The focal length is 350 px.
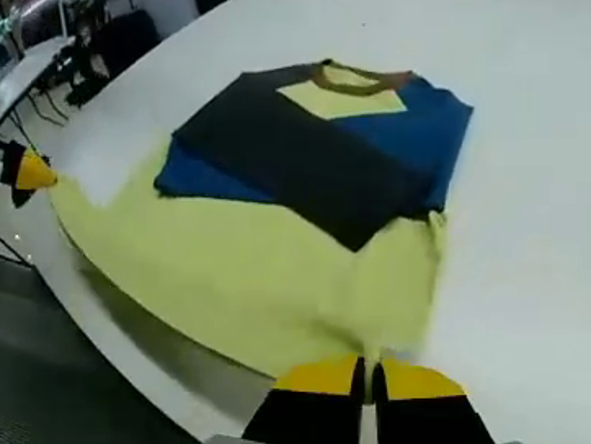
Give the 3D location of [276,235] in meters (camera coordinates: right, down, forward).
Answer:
(-0.016, 0.012, 0.294)

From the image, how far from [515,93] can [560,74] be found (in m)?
0.11

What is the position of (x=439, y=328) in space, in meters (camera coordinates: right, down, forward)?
(0.097, 0.076, 0.215)

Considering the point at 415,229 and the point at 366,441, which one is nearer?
the point at 366,441

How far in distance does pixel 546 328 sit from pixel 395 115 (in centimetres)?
25.9

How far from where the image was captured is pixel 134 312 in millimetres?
285

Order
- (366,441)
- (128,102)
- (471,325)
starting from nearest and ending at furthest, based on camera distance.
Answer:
(366,441) → (471,325) → (128,102)

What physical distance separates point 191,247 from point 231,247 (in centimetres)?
4.1

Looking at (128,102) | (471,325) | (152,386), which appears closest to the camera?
(471,325)

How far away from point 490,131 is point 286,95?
24.7 centimetres

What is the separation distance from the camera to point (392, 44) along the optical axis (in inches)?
17.84

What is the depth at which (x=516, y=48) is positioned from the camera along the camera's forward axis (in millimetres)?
398

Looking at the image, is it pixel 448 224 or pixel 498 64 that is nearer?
pixel 448 224

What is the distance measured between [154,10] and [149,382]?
8.305 feet

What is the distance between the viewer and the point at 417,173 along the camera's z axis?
28.9 cm

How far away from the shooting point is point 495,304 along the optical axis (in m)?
0.21

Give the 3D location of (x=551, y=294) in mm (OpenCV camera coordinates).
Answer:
(186, 59, 201)

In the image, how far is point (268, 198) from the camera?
1.044 feet

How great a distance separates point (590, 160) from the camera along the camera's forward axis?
0.834ft

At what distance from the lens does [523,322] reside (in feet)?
0.65

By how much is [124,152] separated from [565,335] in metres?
0.54

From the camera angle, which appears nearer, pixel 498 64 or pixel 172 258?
pixel 172 258

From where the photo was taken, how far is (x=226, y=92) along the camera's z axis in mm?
444
